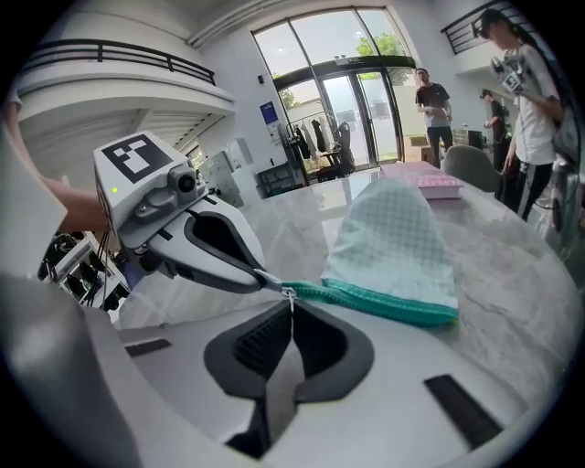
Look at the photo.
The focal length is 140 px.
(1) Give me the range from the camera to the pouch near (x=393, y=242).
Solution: 0.14 m
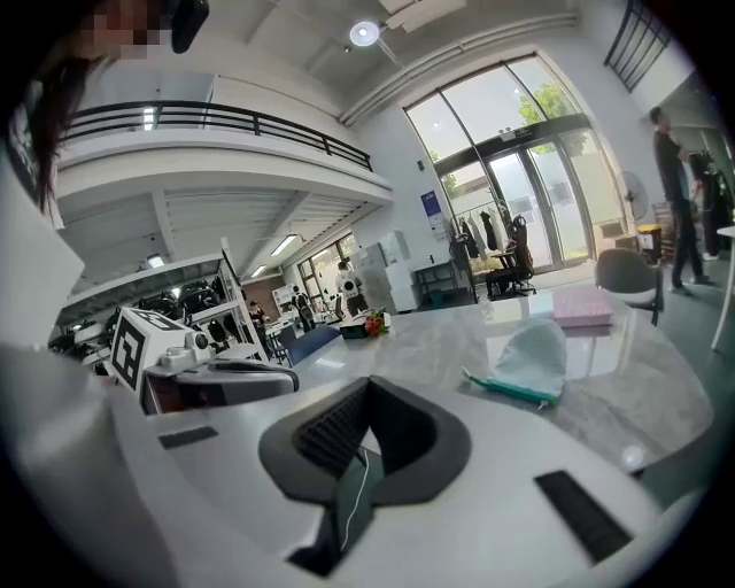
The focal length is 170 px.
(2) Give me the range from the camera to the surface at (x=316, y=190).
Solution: 2.26 m
